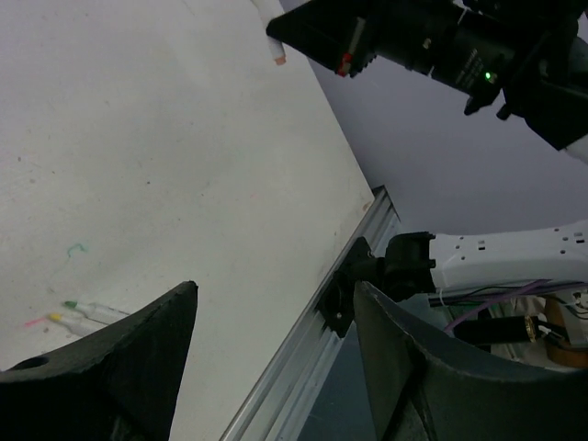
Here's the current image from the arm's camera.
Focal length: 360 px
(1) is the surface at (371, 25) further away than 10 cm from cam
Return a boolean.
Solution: True
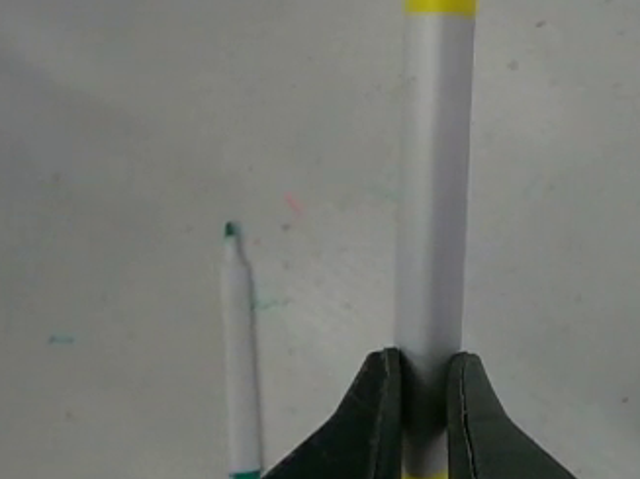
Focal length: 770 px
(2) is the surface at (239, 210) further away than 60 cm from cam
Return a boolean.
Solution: False
